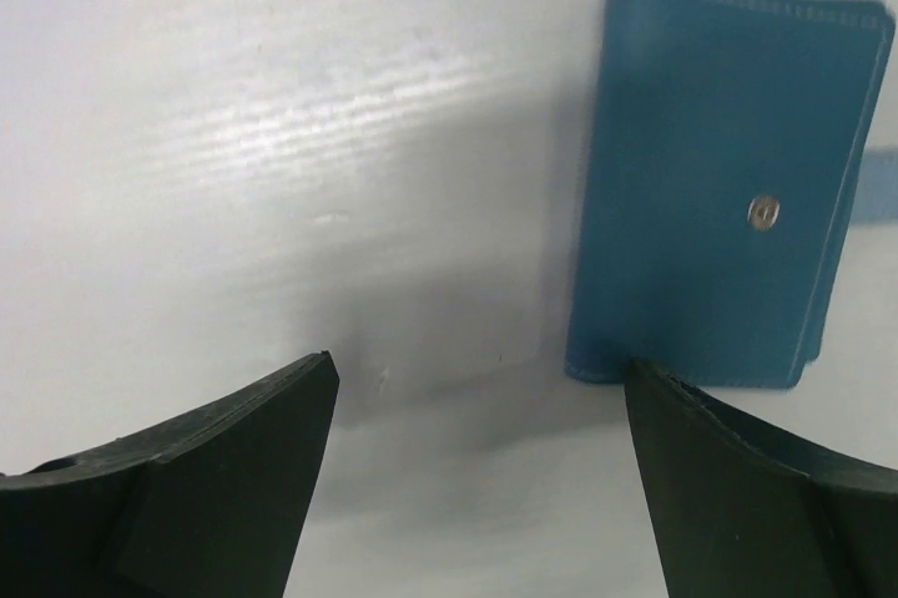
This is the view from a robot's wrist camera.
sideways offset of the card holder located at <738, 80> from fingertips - 65 mm to the right
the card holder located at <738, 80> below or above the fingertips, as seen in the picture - above
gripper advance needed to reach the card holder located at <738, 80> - 49 mm
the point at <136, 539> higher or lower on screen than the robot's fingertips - lower
